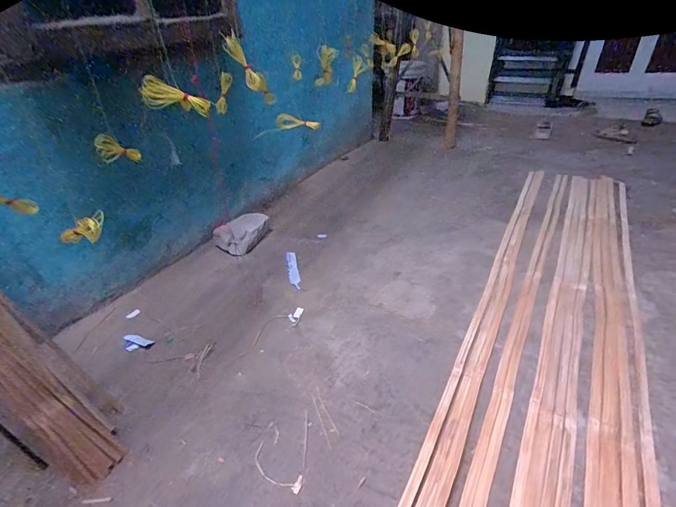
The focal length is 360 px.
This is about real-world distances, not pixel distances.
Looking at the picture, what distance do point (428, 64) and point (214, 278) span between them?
6.861ft

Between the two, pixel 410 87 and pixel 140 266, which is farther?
pixel 410 87

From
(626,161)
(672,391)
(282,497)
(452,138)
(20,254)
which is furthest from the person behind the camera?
(452,138)

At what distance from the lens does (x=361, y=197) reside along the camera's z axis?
1606mm

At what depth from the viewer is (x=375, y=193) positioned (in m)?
1.638

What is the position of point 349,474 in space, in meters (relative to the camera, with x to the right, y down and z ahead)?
(0.021, 0.403, 0.654)

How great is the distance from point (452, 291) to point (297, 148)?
947mm

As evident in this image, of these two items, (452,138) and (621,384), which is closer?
(621,384)

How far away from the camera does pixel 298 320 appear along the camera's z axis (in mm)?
990

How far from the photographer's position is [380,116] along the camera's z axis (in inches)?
84.33

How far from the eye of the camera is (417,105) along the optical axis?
2614 mm

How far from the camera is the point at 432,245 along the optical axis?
1.254m

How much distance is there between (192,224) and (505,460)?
111.1cm

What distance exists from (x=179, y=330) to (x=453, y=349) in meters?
0.721

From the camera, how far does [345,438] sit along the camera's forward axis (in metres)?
0.707

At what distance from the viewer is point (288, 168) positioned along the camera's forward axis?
5.141ft

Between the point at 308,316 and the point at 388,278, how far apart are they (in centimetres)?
28.0

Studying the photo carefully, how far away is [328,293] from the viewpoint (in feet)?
3.564

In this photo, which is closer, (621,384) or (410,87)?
(621,384)

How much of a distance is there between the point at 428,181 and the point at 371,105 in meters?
0.603

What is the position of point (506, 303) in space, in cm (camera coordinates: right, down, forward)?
(47.0, 14.0, 100.0)

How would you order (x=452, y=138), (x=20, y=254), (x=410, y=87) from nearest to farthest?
(x=20, y=254) → (x=452, y=138) → (x=410, y=87)

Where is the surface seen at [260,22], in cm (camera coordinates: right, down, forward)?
(-24.3, -72.3, 112.3)
